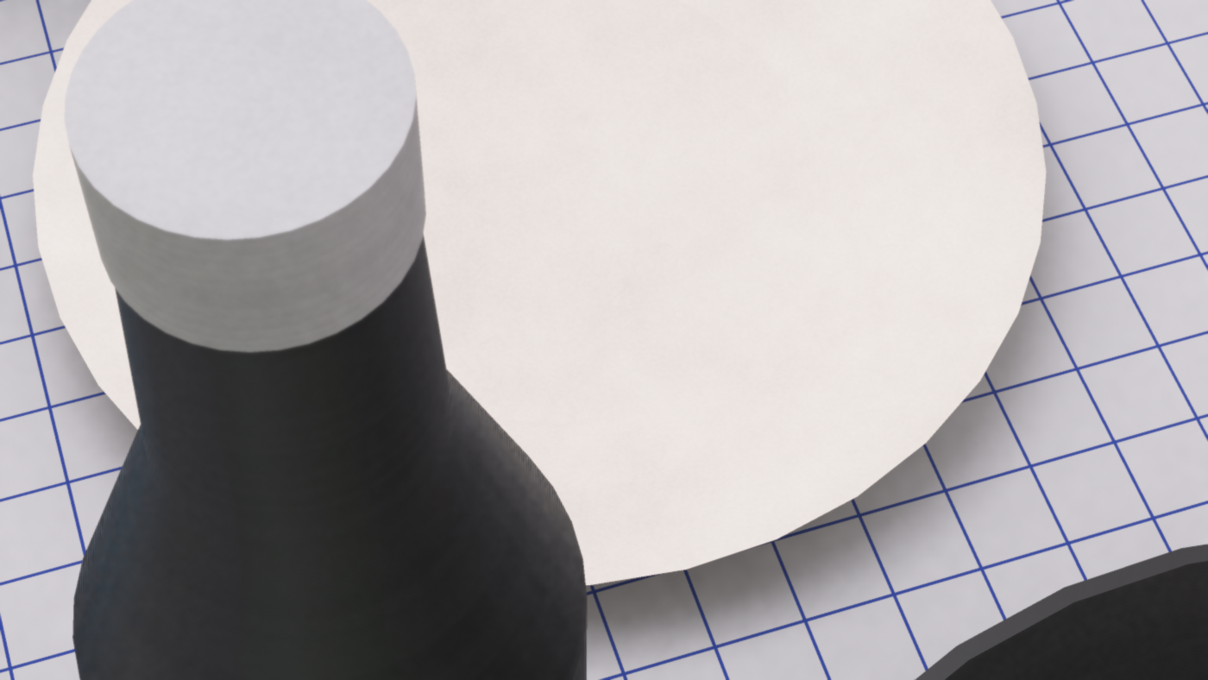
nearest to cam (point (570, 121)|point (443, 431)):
point (443, 431)
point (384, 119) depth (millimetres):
211
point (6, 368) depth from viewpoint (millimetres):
470
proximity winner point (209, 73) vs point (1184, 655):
point (209, 73)
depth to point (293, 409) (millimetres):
227
